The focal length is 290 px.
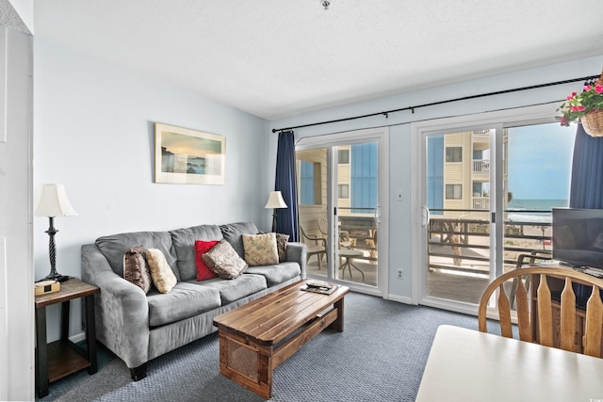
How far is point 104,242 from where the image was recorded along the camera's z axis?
2.59 metres

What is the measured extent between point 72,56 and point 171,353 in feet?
8.77

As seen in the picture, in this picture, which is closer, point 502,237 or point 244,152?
point 502,237

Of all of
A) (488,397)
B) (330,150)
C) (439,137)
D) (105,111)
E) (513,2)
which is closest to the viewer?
(488,397)

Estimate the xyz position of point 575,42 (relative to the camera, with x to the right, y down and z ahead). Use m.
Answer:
(2.26, -1.30, 2.40)

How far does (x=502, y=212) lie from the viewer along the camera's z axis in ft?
10.0

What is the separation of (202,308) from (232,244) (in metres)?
1.26

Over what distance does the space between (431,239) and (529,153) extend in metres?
1.35

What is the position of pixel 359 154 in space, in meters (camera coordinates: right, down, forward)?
(0.79, -0.63, 3.96)

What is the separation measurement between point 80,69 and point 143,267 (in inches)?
72.8

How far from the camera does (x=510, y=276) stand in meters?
1.25

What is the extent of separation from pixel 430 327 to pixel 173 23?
11.3ft

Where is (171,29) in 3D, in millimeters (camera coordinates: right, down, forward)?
(-995, -1307, 2219)

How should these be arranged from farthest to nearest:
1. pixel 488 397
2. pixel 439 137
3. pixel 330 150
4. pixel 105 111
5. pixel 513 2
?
pixel 330 150
pixel 439 137
pixel 105 111
pixel 513 2
pixel 488 397

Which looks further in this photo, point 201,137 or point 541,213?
point 201,137

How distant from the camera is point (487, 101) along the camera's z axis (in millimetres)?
3064

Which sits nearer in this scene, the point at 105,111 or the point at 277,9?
the point at 277,9

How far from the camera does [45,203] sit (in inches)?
83.4

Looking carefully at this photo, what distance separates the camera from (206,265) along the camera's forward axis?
3.01 m

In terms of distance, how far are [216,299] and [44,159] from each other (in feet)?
5.94

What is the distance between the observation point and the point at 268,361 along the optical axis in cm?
182

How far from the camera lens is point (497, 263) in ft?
10.1

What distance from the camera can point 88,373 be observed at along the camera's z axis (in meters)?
2.07
